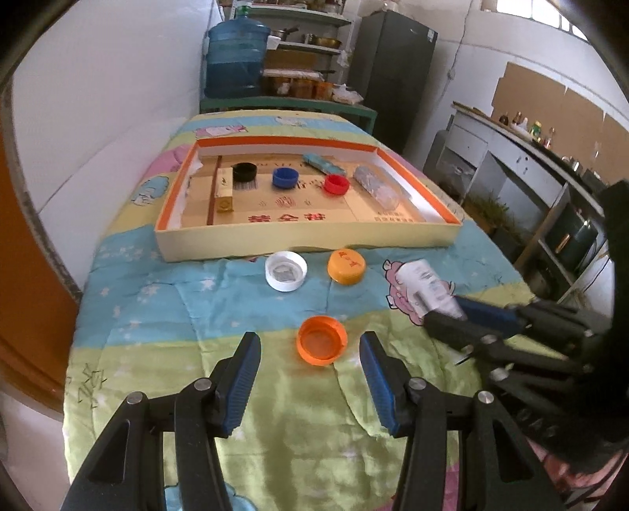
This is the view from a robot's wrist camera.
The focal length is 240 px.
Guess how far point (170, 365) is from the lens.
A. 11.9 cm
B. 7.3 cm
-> A
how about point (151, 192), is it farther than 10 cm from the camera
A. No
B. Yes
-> B
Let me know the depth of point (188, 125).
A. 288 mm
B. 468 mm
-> B
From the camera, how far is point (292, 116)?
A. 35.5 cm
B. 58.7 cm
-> B
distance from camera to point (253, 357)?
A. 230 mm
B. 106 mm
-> B
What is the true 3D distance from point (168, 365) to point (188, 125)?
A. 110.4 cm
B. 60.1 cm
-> B
